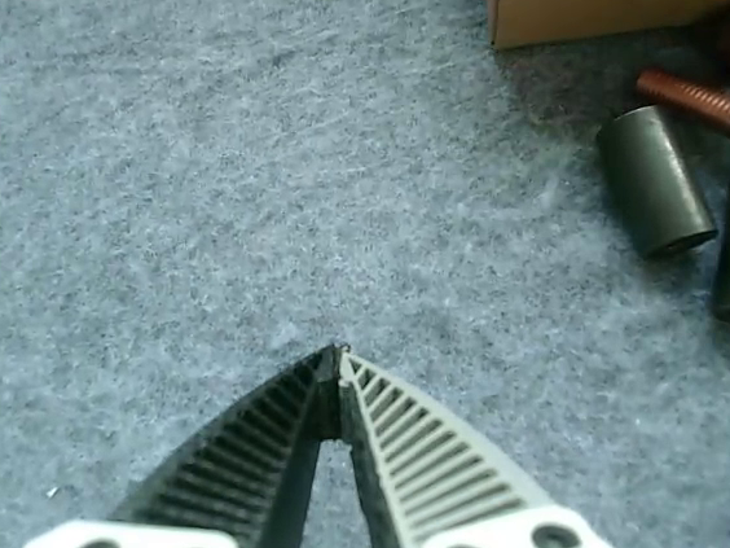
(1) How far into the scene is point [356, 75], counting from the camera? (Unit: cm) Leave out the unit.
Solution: 17.7
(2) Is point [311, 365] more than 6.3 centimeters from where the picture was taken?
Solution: Yes.
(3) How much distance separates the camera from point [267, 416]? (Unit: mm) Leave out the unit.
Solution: 106
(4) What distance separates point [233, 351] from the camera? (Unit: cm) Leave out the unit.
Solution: 16.3
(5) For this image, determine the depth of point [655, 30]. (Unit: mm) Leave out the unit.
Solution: 162
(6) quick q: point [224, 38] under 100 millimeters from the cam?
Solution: No.
